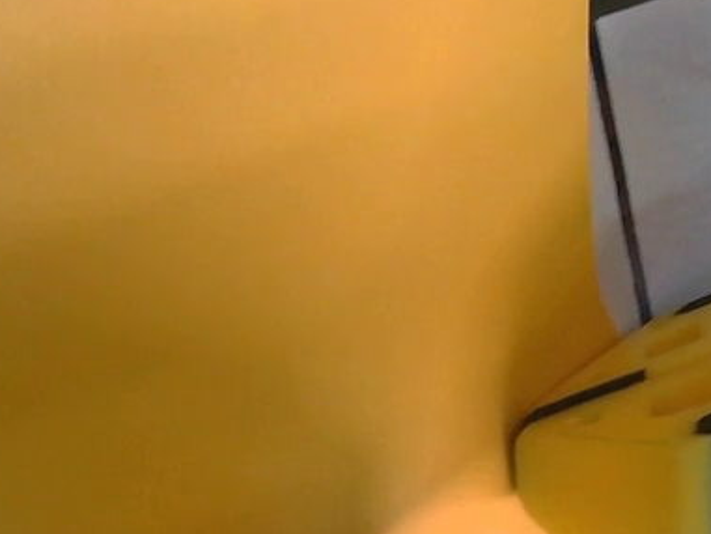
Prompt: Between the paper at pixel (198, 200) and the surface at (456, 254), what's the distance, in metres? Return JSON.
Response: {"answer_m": 0.041}

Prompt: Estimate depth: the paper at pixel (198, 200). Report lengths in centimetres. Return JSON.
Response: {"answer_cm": 8.8}

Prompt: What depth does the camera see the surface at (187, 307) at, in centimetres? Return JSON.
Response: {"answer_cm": 8.8}

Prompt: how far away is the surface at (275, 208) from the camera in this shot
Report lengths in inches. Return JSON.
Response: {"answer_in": 3.7}

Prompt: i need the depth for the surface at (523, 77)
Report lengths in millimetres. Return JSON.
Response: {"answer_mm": 117}

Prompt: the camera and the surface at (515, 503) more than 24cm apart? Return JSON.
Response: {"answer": false}

